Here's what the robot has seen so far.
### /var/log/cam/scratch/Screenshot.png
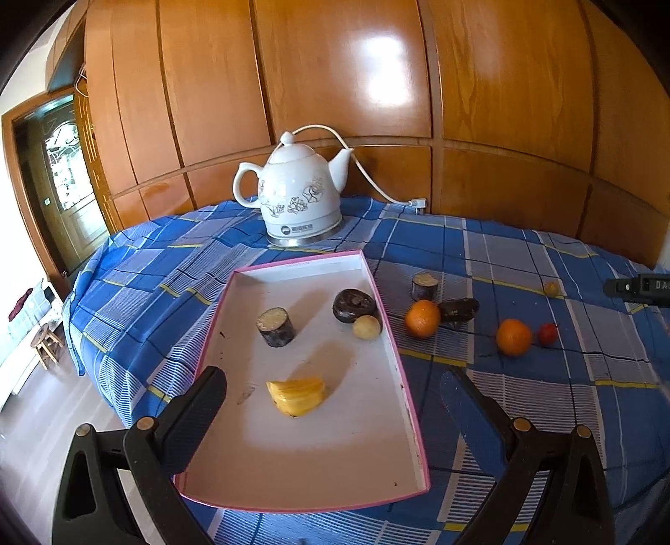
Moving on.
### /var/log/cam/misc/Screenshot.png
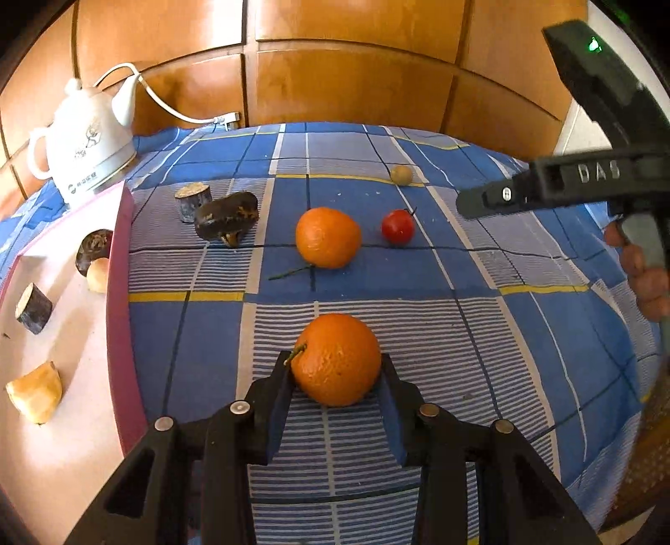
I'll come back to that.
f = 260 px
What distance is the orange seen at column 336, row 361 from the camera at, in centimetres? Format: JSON {"result_cm": 9.2}
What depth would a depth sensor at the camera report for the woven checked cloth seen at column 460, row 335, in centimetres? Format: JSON {"result_cm": 14.2}
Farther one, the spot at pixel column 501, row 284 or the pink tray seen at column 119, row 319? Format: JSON {"result": "spot at pixel column 501, row 284"}
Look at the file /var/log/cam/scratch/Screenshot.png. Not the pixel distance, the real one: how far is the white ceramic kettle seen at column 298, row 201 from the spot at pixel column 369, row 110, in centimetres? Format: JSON {"result_cm": 26.8}
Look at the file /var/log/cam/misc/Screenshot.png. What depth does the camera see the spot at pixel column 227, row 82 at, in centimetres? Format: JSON {"result_cm": 30.9}
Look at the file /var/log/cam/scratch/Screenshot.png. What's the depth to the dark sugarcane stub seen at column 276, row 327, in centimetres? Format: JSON {"result_cm": 25.7}
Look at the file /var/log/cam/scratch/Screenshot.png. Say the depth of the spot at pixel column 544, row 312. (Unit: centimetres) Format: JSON {"result_cm": 26.4}
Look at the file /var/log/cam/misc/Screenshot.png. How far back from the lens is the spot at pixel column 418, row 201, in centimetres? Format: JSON {"result_cm": 23.7}
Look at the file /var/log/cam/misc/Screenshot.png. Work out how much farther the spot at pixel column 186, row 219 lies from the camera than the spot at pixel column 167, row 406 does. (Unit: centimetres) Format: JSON {"result_cm": 8.6}
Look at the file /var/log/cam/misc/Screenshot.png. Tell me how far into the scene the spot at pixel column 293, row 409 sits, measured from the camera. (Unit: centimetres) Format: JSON {"result_cm": 10.8}
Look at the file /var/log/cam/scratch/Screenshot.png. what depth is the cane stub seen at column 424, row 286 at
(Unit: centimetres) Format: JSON {"result_cm": 29.2}
